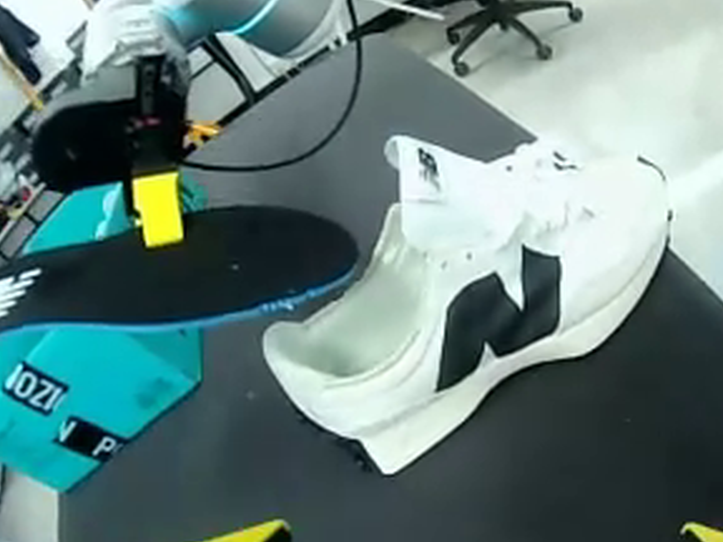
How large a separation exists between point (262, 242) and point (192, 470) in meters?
0.277

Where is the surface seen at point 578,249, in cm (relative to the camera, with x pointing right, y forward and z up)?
(13.2, 30.6, 1.5)

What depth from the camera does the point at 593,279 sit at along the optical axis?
303 millimetres

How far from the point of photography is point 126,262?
0.265 metres

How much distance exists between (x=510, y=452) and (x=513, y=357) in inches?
2.38

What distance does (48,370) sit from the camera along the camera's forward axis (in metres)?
0.449

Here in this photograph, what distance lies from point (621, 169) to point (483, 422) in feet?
0.653

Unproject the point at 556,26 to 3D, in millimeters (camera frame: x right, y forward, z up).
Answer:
(854, 2225, 1205)

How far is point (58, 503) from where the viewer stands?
559mm

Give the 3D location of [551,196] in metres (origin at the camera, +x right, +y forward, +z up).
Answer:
(0.114, 0.308, 0.048)

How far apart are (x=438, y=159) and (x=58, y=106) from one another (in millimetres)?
253

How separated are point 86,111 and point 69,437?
370 mm

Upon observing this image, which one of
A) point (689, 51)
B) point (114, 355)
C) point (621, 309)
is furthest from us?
point (689, 51)

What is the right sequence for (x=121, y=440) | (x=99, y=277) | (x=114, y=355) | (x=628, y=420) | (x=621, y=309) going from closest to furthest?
(x=99, y=277) < (x=628, y=420) < (x=621, y=309) < (x=114, y=355) < (x=121, y=440)

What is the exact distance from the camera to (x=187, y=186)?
0.777 m

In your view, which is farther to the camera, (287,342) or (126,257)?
(287,342)

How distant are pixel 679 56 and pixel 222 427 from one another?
2.054 m

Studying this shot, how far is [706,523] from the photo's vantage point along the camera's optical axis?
0.700ft

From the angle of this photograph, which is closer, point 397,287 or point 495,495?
point 495,495

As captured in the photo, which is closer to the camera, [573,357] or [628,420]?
[628,420]

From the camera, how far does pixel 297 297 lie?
25.6 centimetres

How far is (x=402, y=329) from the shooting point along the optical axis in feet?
1.162

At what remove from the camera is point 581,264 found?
30.4 cm
